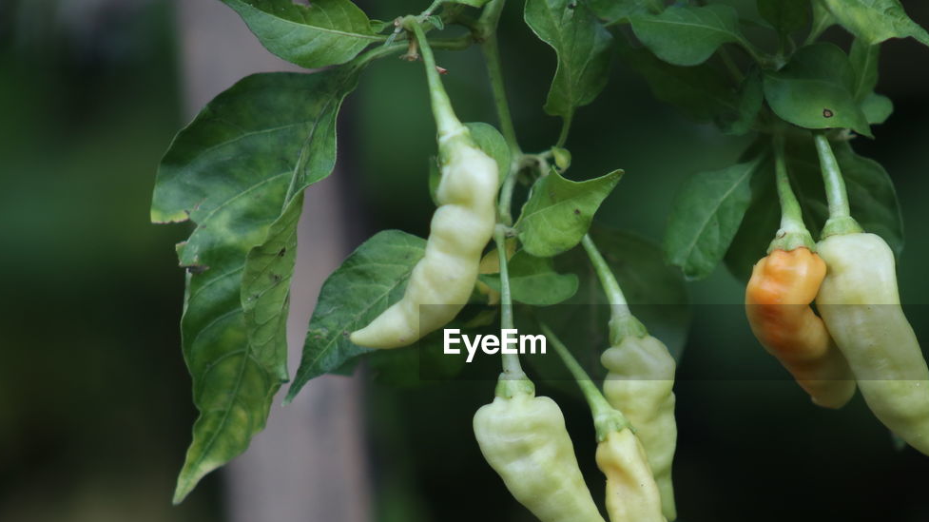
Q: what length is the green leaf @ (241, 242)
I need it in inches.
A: roughly 3.0 in
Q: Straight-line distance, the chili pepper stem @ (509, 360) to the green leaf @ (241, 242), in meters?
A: roughly 0.053 m
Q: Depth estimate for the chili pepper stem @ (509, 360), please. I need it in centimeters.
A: roughly 27.9 cm
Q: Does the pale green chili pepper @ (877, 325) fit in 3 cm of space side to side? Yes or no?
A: yes
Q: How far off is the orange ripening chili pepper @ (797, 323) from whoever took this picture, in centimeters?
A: roughly 27.7 cm
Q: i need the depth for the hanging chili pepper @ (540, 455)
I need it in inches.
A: roughly 10.9 in
